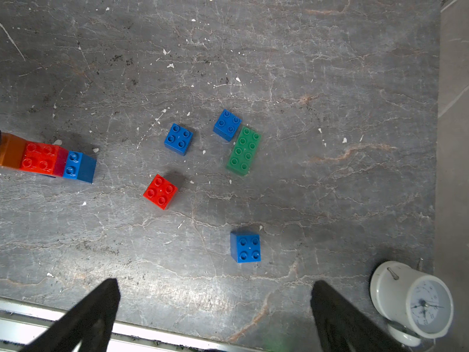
1. Would sliding the blue brick at pixel (178,140) rightward in the image start closing the horizontal gap to the white clock?
yes
2. Quick one, camera's view: which side of the white clock is closer to the gripper, left or right?
left
3. Reading the picture as a north-up map, is the white clock further south than the green brick at pixel (248,140)?
yes
4. From the camera's view, which side of the gripper, left or right, is opposite the side the green brick at pixel (248,140) is on?
left
